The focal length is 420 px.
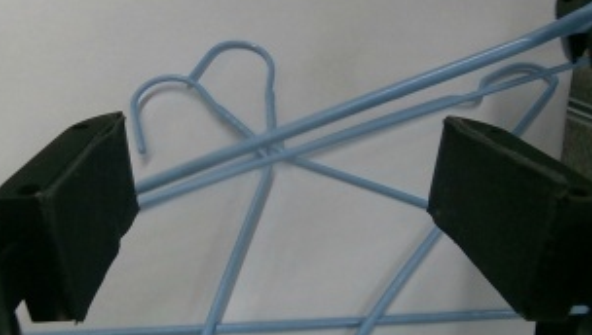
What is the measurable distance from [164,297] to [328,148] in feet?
0.433

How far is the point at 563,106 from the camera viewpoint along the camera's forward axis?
317 mm

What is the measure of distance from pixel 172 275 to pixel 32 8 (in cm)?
23.4

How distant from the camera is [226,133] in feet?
0.875

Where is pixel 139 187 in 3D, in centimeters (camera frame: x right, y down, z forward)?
(-8.9, 1.2, 23.3)

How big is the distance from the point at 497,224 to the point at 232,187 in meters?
0.174

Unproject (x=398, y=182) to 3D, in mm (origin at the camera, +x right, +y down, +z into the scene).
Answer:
(62, 9, 265)

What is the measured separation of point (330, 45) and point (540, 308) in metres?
0.265

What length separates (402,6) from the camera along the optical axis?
35.4 centimetres

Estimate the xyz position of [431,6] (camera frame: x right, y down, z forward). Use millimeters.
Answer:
(109, -131, 359)

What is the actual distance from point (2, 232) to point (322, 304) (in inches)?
6.78

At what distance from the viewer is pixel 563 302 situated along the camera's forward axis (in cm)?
8.3

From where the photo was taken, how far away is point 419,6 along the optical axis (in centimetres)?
35.7

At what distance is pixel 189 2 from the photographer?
325 millimetres

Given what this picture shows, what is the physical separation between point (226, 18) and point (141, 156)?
0.136 metres

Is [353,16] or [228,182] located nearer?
[228,182]

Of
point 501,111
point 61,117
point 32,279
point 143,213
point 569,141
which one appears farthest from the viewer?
point 569,141

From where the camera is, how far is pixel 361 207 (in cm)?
25.2

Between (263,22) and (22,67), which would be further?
(263,22)

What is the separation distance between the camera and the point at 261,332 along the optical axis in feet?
0.674

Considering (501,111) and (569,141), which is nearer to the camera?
(501,111)

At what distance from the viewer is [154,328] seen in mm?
197

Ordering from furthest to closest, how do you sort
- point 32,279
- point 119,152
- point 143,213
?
1. point 143,213
2. point 119,152
3. point 32,279
